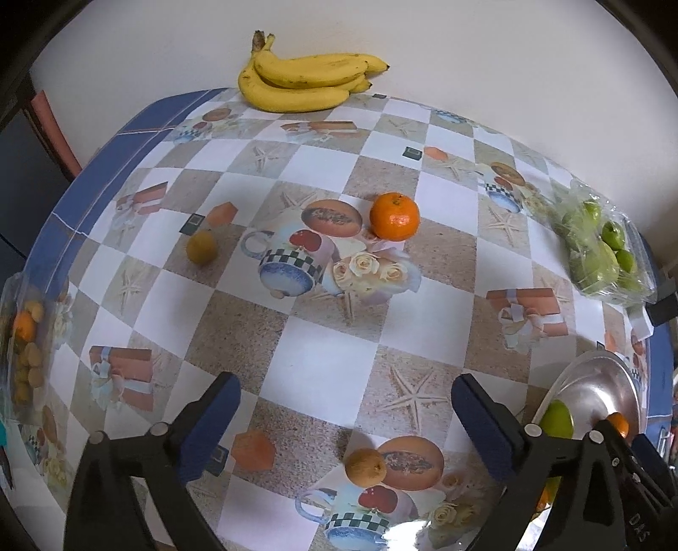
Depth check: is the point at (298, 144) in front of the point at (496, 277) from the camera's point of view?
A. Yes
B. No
B. No
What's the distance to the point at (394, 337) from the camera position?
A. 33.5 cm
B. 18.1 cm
B. 18.1 cm
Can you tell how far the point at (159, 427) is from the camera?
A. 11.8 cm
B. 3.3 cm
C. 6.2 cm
C. 6.2 cm
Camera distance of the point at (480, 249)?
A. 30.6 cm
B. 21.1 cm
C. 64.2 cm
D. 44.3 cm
B. 21.1 cm
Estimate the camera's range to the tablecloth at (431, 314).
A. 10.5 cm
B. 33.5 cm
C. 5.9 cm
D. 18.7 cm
D. 18.7 cm
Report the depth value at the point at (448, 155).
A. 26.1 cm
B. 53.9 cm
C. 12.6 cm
A. 26.1 cm
